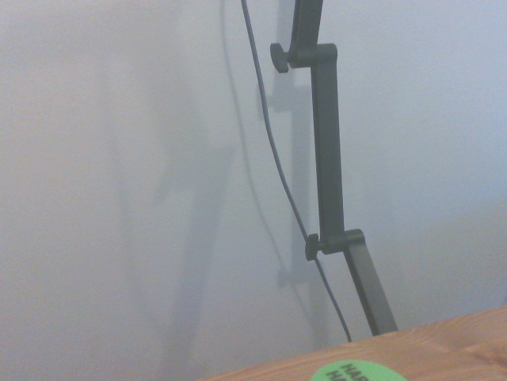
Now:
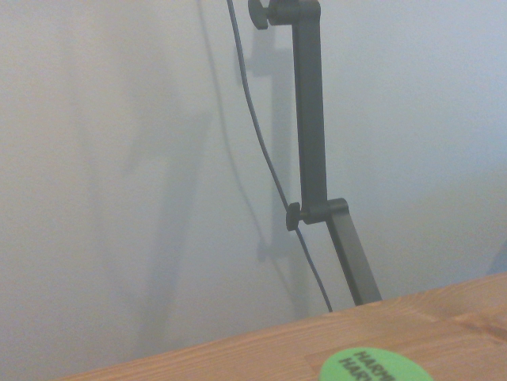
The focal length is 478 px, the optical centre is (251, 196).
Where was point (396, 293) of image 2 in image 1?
[414, 319]
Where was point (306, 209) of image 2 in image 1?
[324, 240]
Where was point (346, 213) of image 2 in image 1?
[362, 243]
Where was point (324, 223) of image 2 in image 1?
[341, 253]
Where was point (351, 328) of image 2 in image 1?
[366, 357]
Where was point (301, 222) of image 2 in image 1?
[319, 252]
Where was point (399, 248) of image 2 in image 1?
[417, 275]
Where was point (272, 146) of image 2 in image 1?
[292, 177]
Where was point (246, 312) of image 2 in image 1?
[266, 336]
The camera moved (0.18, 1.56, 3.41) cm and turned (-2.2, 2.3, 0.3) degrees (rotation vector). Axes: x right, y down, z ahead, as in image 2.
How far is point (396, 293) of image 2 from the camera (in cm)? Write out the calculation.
Same point in image 1: (414, 319)
Lens distortion: small
Corrected for the turn = (414, 319) rotated by (2.2, -2.3, -0.3) degrees = (392, 297)
Shift in x = 392 - 396 = -4 px, too small to triangulate
Estimated depth ≈ 92.5 cm
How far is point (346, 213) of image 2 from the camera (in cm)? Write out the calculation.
Same point in image 1: (362, 243)
Lens distortion: small
Corrected for the turn = (362, 243) rotated by (2.2, -2.3, -0.3) degrees = (342, 224)
Shift in y = 224 - 213 = 11 px
Pixels from centre = 224 - 196 = 28 px
Depth = (focal length × move down - pixels from centre × move ahead) / shift = (478 × 1.56 - 28 × 3.41) / 11 = (745.68 - 95.48) / 11 = 650.2 / 11 = 59.1 cm
